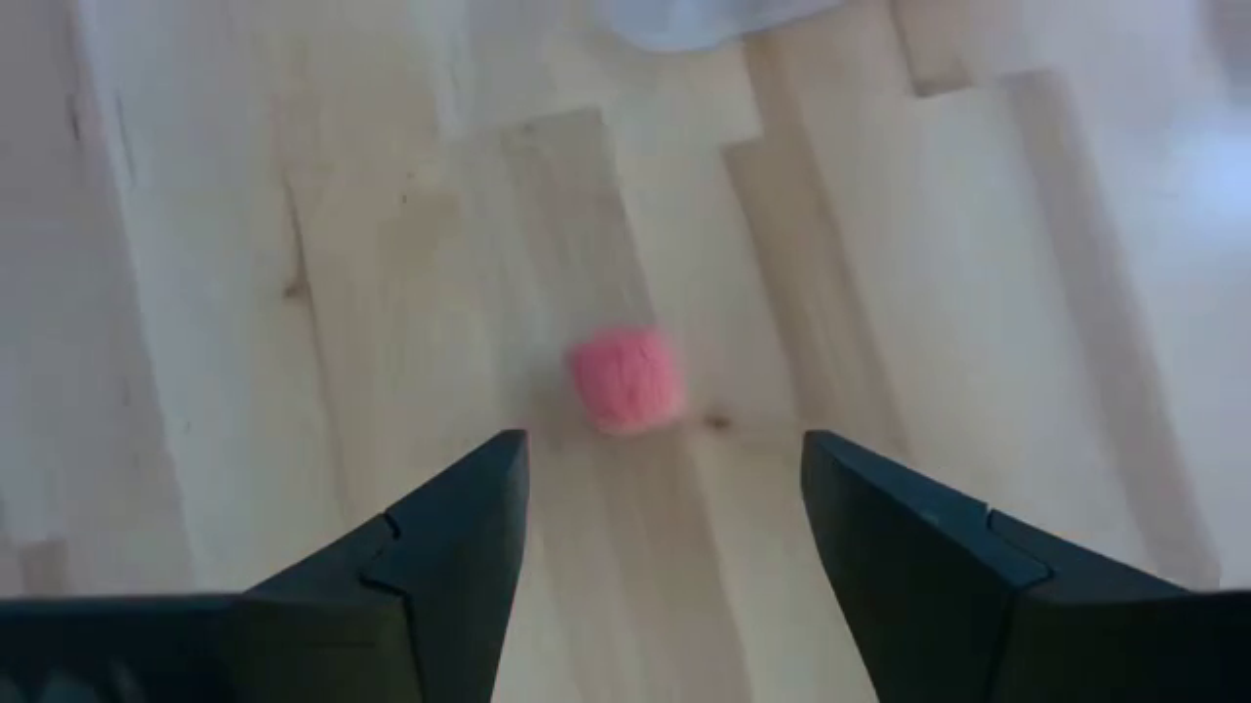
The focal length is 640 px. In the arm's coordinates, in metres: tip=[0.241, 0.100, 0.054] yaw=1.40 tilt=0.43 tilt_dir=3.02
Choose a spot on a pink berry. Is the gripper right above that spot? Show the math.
Pink berry: at (626, 377)
Going straight down, the gripper lands at: (667, 437)
Offset right in the image ≈ -0.011 m
Offset up in the image ≈ 0.015 m
Image right, in the arm's axes = (cos(yaw), sin(yaw)) = (cos(1.40), sin(1.40)) = (0.170, 0.985)
Image up, in the arm's axes = (-sin(yaw), cos(yaw)) = (-0.985, 0.170)
Move = offset right × image right + offset up × image up = -0.011 × (0.170, 0.985) + 0.015 × (-0.985, 0.170) = (-0.017, -0.008) m
Target = tip + move = (0.241, 0.100) + (-0.017, -0.008) = (0.224, 0.092) m
Distance to move = √((-0.017)² + (-0.008)²) = 0.019 m
Lined up (within 0.02 m)? 0.019 < 0.02, so yes
